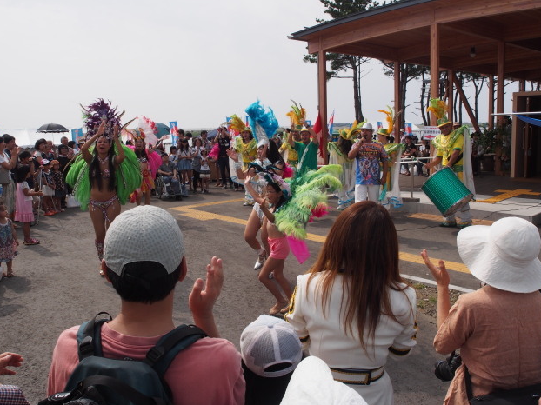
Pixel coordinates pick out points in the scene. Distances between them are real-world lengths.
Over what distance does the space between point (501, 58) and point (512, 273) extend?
14.7m

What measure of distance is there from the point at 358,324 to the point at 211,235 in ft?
20.9

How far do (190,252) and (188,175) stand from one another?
751 cm

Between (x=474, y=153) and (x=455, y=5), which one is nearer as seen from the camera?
(x=455, y=5)

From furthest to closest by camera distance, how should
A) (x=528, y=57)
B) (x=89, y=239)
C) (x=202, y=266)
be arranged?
(x=528, y=57)
(x=89, y=239)
(x=202, y=266)

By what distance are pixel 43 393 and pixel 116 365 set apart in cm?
258

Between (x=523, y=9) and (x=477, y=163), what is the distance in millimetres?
5923

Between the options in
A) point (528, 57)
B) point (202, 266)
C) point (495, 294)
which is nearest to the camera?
point (495, 294)

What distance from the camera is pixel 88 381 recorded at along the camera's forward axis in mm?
1222

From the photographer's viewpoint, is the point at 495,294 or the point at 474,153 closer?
the point at 495,294

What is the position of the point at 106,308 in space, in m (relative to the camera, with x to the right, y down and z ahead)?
(-1.73, 1.13, 4.86)

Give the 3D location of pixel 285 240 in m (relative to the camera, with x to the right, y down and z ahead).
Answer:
(0.15, 0.38, 4.73)

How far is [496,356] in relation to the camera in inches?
77.9

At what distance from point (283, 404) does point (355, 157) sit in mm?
8120

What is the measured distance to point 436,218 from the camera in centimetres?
934

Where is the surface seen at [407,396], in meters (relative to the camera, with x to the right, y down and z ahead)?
(0.98, 1.39, 3.38)

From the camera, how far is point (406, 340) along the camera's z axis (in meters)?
2.12

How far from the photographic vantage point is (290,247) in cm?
475

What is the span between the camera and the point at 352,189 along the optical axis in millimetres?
10885

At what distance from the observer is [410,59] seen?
54.2 feet

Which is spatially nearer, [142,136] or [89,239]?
[89,239]

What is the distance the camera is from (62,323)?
454 centimetres

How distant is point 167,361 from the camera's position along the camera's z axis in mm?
1336
